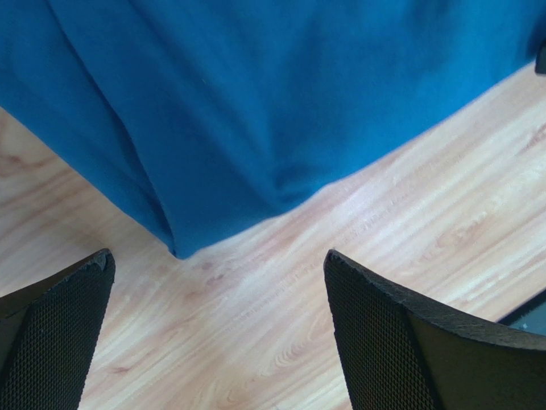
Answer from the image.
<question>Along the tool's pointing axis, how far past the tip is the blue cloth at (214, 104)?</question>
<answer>about 1.0 in</answer>
